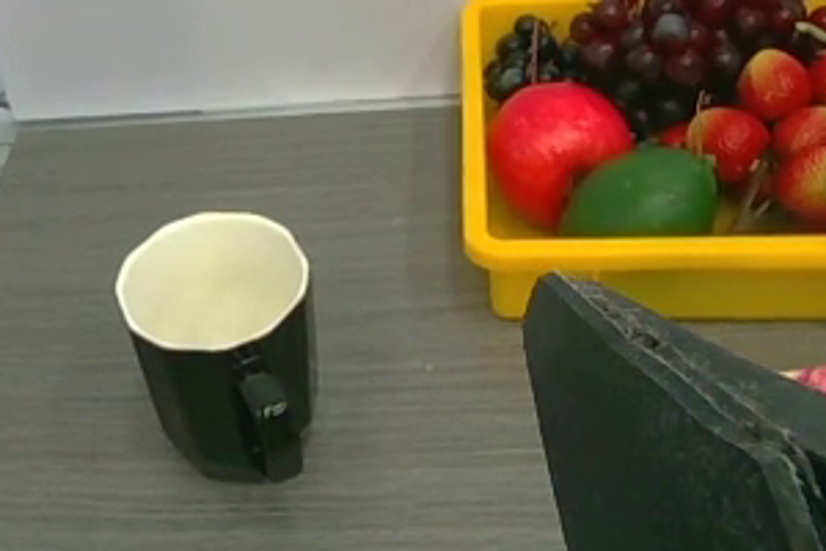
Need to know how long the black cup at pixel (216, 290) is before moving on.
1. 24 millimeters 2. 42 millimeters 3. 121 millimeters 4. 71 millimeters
3.
